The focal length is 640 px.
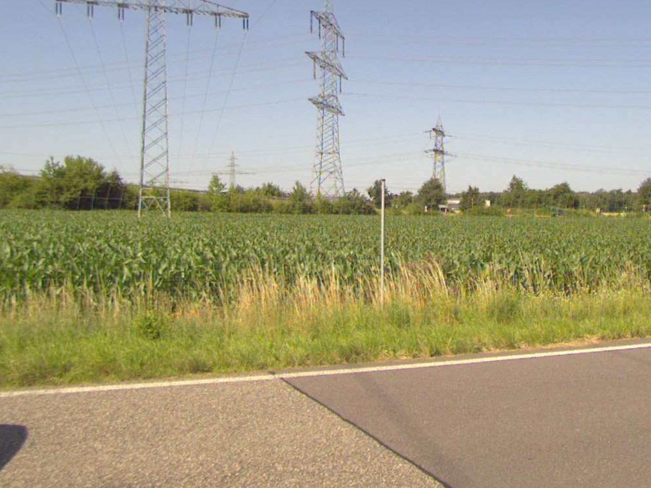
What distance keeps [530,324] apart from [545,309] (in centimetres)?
86

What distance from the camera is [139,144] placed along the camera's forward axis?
6998 centimetres

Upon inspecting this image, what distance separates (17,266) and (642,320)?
10472 mm

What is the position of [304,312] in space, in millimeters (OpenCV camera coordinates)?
(-248, 813, 8044)

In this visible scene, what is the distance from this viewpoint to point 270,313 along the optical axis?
26.3 feet

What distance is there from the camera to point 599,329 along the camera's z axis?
26.6ft

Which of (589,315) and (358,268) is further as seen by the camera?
(358,268)

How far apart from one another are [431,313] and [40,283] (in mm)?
6793

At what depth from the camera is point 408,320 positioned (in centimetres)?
823

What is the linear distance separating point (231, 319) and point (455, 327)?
2.74 meters

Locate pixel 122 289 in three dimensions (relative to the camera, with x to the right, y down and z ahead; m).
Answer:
(-3.61, 0.77, 11.72)

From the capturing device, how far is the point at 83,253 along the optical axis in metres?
13.6

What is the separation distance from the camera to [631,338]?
25.3ft

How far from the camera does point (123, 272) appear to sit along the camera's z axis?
480 inches

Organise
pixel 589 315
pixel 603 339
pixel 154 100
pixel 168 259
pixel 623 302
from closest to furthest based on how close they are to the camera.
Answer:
1. pixel 603 339
2. pixel 589 315
3. pixel 623 302
4. pixel 168 259
5. pixel 154 100

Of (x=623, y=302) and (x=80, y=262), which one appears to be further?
(x=80, y=262)

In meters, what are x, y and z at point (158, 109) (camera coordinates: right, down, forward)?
(-18.71, -14.59, 72.56)

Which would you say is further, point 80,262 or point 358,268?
point 358,268

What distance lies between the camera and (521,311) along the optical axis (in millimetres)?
9101

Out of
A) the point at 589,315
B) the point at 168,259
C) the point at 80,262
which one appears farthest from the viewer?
the point at 168,259

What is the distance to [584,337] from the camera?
25.4ft

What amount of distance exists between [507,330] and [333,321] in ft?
6.84

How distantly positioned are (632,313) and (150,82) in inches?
2675
